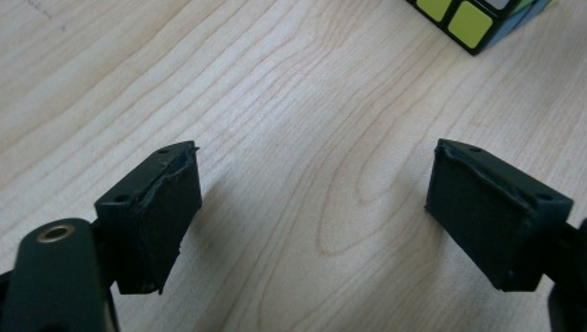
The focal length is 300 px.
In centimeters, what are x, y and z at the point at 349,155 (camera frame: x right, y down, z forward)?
(2.0, -0.4, 10.9)

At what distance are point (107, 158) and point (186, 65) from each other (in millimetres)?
48

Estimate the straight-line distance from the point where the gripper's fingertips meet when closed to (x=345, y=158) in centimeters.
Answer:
1.0

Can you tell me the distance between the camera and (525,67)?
0.12 m

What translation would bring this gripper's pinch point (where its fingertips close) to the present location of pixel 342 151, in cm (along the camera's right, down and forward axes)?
(0.8, -0.7, -0.2)

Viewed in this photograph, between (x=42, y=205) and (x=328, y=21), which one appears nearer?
(x=42, y=205)

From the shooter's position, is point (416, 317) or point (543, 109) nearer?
point (416, 317)

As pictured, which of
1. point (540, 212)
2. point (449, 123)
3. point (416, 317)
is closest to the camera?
point (540, 212)

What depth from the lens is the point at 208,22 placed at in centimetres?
13.4

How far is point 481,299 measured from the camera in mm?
91

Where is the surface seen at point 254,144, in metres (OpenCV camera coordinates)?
(-0.015, -0.008, 0.112)

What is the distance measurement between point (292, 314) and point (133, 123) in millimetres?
91

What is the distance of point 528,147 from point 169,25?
0.15m

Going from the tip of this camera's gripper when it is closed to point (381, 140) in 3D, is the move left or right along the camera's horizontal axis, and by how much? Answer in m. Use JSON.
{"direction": "right", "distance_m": 0.022}

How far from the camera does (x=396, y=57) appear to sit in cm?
12.4

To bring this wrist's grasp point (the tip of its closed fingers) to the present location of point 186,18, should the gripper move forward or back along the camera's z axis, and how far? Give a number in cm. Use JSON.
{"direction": "forward", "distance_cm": 2.4}

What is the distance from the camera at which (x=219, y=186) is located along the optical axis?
10.6 centimetres

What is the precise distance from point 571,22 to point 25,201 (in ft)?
0.75

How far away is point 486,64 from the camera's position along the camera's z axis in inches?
4.80

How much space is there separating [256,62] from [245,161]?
44 millimetres

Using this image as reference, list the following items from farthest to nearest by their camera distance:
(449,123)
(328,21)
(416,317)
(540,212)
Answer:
1. (328,21)
2. (449,123)
3. (416,317)
4. (540,212)

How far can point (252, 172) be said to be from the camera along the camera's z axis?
10.8cm

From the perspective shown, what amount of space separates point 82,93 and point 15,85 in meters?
0.03

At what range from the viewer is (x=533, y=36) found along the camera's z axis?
0.13 metres

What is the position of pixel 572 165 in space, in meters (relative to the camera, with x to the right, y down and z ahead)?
(0.097, 0.000, 0.103)

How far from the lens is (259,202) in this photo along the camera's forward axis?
0.340 feet
